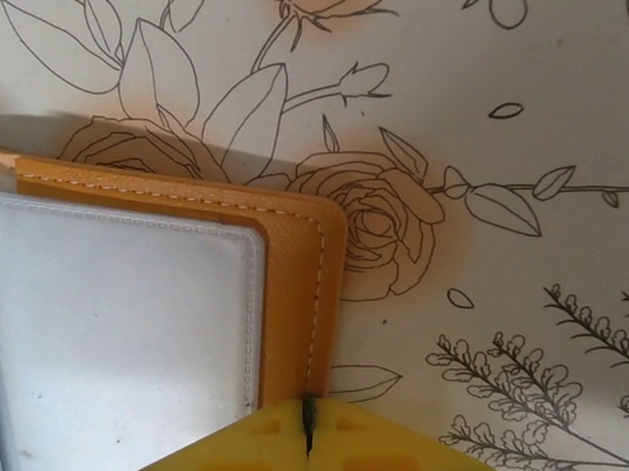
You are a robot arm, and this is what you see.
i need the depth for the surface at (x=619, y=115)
Around 6.7 centimeters.
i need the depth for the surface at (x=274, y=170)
Around 8.2 centimeters.
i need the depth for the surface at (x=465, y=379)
Around 8.6 centimeters.
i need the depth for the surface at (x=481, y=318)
Around 8.1 centimeters.
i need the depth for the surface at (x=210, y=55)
Around 7.9 centimeters.
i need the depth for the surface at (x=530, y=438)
Around 8.6 centimeters.
